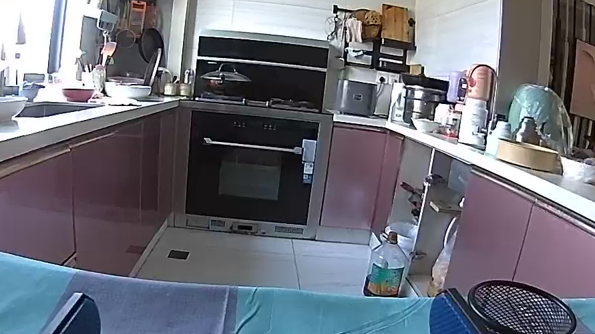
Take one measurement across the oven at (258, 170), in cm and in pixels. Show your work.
Real size: about 86.7 cm
Opposite edges: (185, 163), (324, 177)
Size in the image = sqrt((324 - 185)^2 + (177 - 163)^2) = 140 px
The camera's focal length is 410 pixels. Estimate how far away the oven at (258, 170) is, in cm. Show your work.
Distance = focal length * real size / size in the image = 410 * 86.7 / 140 = 253.9 cm
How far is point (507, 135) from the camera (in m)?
1.47
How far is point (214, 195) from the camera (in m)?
2.59
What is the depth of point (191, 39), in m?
2.84
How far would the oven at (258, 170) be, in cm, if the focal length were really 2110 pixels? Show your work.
Distance = focal length * real size / size in the image = 2110 * 86.7 / 140 = 1306.7 cm
